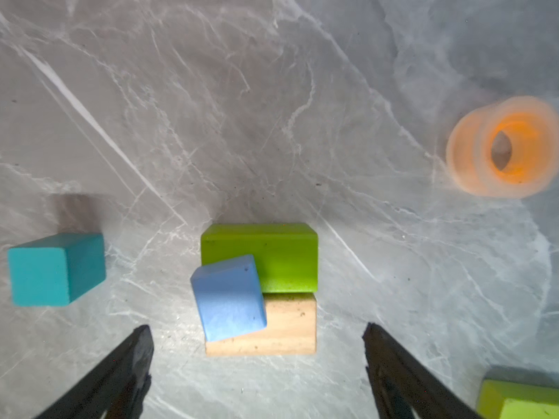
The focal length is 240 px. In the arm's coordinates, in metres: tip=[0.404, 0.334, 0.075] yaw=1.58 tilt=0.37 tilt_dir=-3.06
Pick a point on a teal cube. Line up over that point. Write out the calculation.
Teal cube: pixel (54, 270)
Going straight down, the gripper lands at: (257, 317)
Offset right in the picture ~ -0.105 m
Offset up in the picture ~ 0.016 m
Picture right, in the arm's axes = (cos(yaw), sin(yaw)) = (cos(1.58), sin(1.58)) = (-0.009, 1.000)
Picture up, in the arm's axes = (-sin(yaw), cos(yaw)) = (-1.000, -0.009)
Move = offset right * picture right + offset up * picture up = -0.105 * (-0.009, 1.000) + 0.016 * (-1.000, -0.009) = (-0.015, -0.105) m
New position = tip + move = (0.404, 0.334) + (-0.015, -0.105) = (0.389, 0.229) m
Length of the move = sqrt((-0.015)**2 + (-0.105)**2) = 0.106 m
Lined up before moving (within 0.02 m)? 0.106 >= 0.02, so no
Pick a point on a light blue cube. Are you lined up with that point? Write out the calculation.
Light blue cube: pixel (228, 297)
Going straight down, the gripper lands at: (257, 317)
Offset right in the picture ~ -0.013 m
Offset up in the picture ~ 0.009 m
Picture right, in the arm's axes = (cos(yaw), sin(yaw)) = (cos(1.58), sin(1.58)) = (-0.009, 1.000)
Picture up, in the arm's axes = (-sin(yaw), cos(yaw)) = (-1.000, -0.009)
Move = offset right * picture right + offset up * picture up = -0.013 * (-0.009, 1.000) + 0.009 * (-1.000, -0.009) = (-0.009, -0.013) m
New position = tip + move = (0.404, 0.334) + (-0.009, -0.013) = (0.395, 0.321) m
Length of the move = sqrt((-0.009)**2 + (-0.013)**2) = 0.016 m
Lined up (within 0.02 m)? 0.016 < 0.02, so yes
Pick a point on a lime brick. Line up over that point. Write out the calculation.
Lime brick: pixel (280, 254)
Going straight down, the gripper lands at: (257, 317)
Offset right in the picture ~ 0.011 m
Offset up in the picture ~ 0.023 m
Picture right, in the arm's axes = (cos(yaw), sin(yaw)) = (cos(1.58), sin(1.58)) = (-0.009, 1.000)
Picture up, in the arm's axes = (-sin(yaw), cos(yaw)) = (-1.000, -0.009)
Move = offset right * picture right + offset up * picture up = 0.011 * (-0.009, 1.000) + 0.023 * (-1.000, -0.009) = (-0.023, 0.011) m
New position = tip + move = (0.404, 0.334) + (-0.023, 0.011) = (0.381, 0.345) m
Length of the move = sqrt((-0.023)**2 + 0.011**2) = 0.025 m
Lined up before moving (within 0.02 m)? 0.025 >= 0.02, so no
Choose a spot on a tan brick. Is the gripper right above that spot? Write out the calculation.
Tan brick: pixel (290, 332)
Going straight down, the gripper lands at: (257, 317)
Offset right in the picture ~ 0.017 m
Offset up in the picture ~ -0.017 m
Picture right, in the arm's axes = (cos(yaw), sin(yaw)) = (cos(1.58), sin(1.58)) = (-0.009, 1.000)
Picture up, in the arm's axes = (-sin(yaw), cos(yaw)) = (-1.000, -0.009)
Move = offset right * picture right + offset up * picture up = 0.017 * (-0.009, 1.000) + (-0.017) * (-1.000, -0.009) = (0.017, 0.017) m
New position = tip + move = (0.404, 0.334) + (0.017, 0.017) = (0.421, 0.351) m
Length of the move = sqrt(0.017**2 + 0.017**2) = 0.024 m
Lined up (within 0.02 m)? 0.024 >= 0.02, so no
